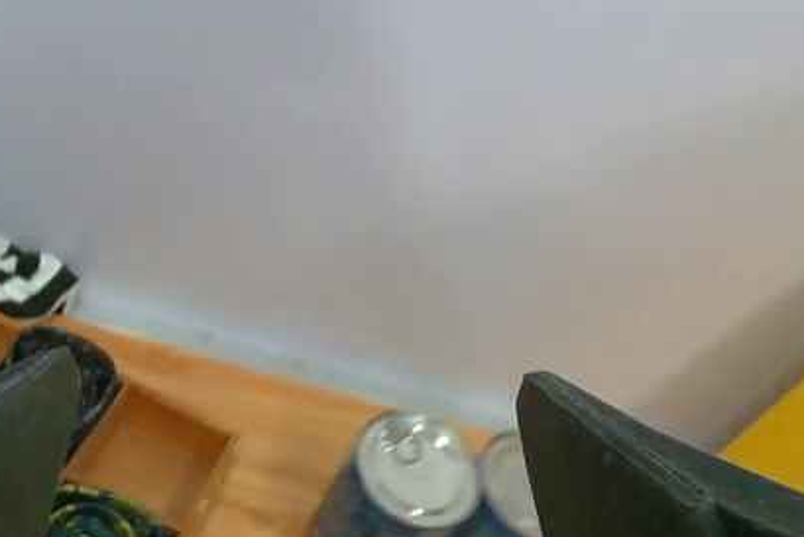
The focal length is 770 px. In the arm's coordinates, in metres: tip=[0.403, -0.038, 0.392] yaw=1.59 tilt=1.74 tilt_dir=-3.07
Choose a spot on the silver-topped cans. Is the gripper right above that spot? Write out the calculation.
Silver-topped cans: pixel (396, 496)
Where the gripper would land: below the image
Error right in the image ~ 0.138 m
Error up in the image ~ 0.175 m
Image right, in the arm's axes = (cos(yaw), sin(yaw)) = (cos(1.59), sin(1.59)) = (-0.019, 1.000)
Image up, in the arm's axes = (-sin(yaw), cos(yaw)) = (-1.000, -0.019)
Move = error right * image right + error up * image up = 0.138 * (-0.019, 1.000) + 0.175 * (-1.000, -0.019) = (-0.178, 0.135) m
Target = tip + move = (0.403, -0.038) + (-0.178, 0.135) = (0.225, 0.097) m
Distance to move = sqrt((-0.178)**2 + 0.135**2) = 0.223 m
Lined up (within 0.02 m)? 0.223 >= 0.02, so no
